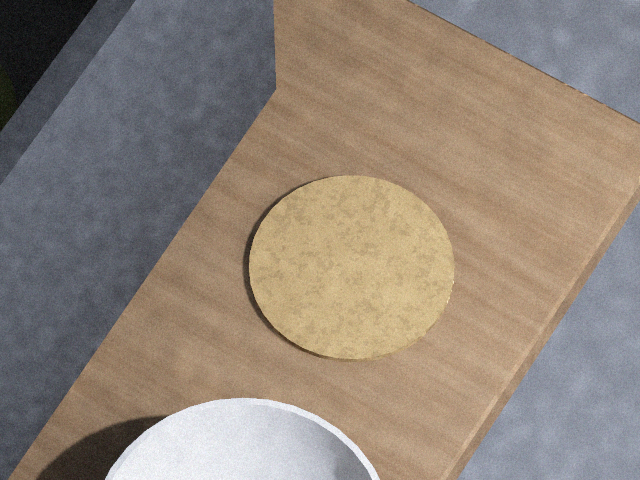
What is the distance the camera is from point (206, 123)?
116.8 cm

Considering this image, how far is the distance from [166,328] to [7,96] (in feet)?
0.435

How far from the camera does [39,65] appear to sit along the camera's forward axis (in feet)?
4.091

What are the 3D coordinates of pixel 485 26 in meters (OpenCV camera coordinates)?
(0.142, -0.183, 2.144)

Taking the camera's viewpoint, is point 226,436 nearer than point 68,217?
No

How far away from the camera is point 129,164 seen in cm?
109.6

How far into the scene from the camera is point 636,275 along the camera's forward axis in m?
2.034

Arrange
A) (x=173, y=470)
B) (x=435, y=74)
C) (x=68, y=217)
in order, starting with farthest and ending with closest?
1. (x=435, y=74)
2. (x=173, y=470)
3. (x=68, y=217)

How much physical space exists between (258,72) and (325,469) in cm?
20.2

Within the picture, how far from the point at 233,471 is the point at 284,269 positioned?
109 mm

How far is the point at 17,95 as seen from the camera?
4.065ft

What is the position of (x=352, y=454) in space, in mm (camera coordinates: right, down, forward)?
(14, 96, 1112)

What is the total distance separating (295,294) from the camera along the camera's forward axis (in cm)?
118.7

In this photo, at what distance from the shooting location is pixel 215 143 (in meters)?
1.195

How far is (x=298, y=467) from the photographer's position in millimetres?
1134

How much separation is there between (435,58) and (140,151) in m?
0.211

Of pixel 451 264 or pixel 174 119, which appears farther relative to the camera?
pixel 451 264
